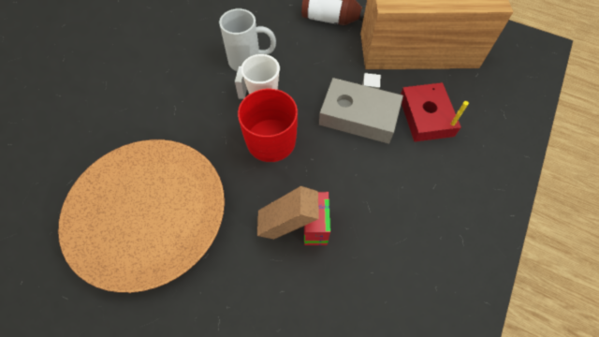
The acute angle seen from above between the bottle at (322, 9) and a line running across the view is 15 degrees.
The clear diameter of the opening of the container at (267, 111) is 0.095 metres.
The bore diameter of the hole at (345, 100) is 0.030 metres.
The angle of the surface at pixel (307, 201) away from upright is 54 degrees.
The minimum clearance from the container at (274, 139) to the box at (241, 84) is 0.064 metres.
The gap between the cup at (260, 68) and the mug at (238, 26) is 0.051 metres.
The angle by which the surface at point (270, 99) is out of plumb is 1 degree.
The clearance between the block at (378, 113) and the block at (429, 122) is 0.009 metres.
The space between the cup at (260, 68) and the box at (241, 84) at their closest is 0.011 metres.
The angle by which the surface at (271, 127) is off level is 0 degrees.
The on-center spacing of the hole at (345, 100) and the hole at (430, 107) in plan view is 0.160 metres.
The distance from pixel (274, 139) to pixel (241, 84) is 0.166 metres.
